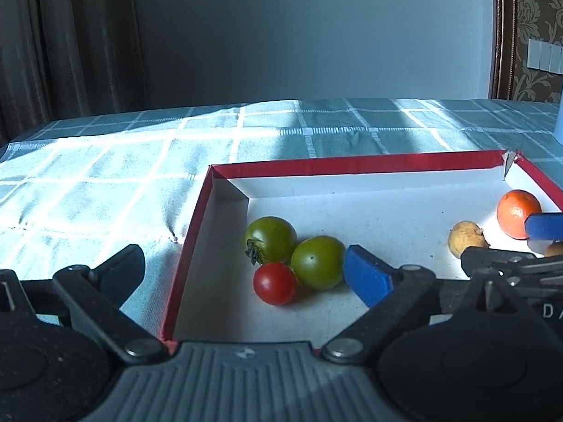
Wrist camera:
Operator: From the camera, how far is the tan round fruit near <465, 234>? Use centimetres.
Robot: approx. 20.3 centimetres
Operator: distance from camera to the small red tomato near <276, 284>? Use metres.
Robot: approx. 0.189 metres
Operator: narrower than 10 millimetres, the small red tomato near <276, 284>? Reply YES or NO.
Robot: NO
